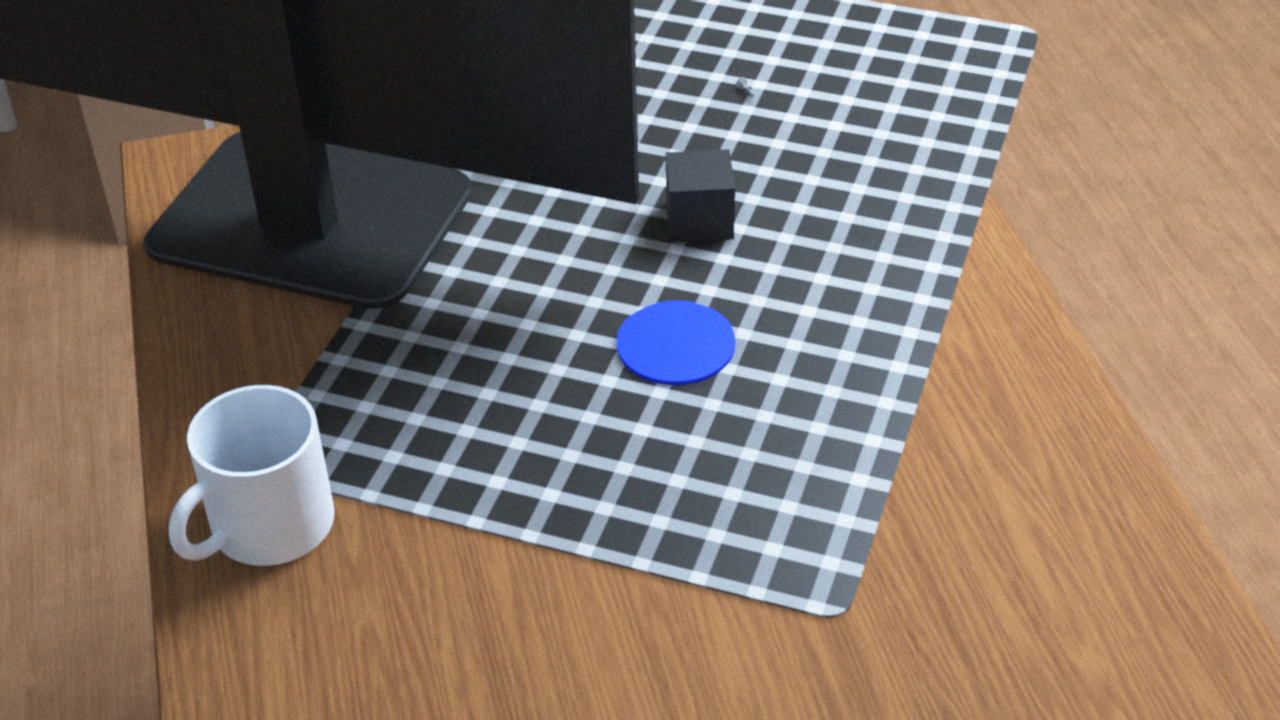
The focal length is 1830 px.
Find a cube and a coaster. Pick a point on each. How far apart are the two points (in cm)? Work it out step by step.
Cube: at (700, 195), depth ≈ 137.5 cm
Coaster: at (676, 343), depth ≈ 131.5 cm
Offset in the image plane ≈ 11.4 cm
Depth offset = 137.5 − 131.5 = 6.0 cm
Straight-line distance = √(offset in the image plane² + depth offset²) = √(11.4² + 6.0²) = 12.9 cm
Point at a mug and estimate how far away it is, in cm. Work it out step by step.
Location: (262, 500)
Edges: (247, 563), (263, 385)
Apparent size = √((263 − 247)² + (563 − 385)²) = 179 px
Real size ≈ 11.5 cm
Distance from the camera = focal length × real size ÷ apparent size = 1830 × 11.5 ÷ 179 = 117.6 cm
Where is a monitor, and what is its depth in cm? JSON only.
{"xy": [353, 92], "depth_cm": 132.5}
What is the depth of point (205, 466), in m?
1.124
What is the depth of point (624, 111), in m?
1.254
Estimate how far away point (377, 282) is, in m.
1.362
